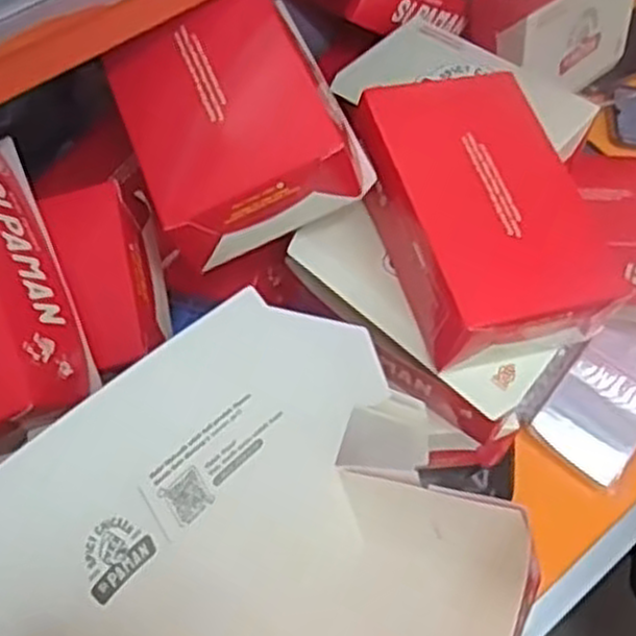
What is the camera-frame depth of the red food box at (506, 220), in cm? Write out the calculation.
Edge pixels: (396, 85), (512, 355)
Actual size parallel to the image plane ≈ 18.5 cm
Size in pixels = √((512 - 396)² + (355 - 85)²) = 294 px
Focal length ≈ 830 px
Depth = focal length · actual size / size in pixels = 830 · 18.5 / 294 = 52.2 cm
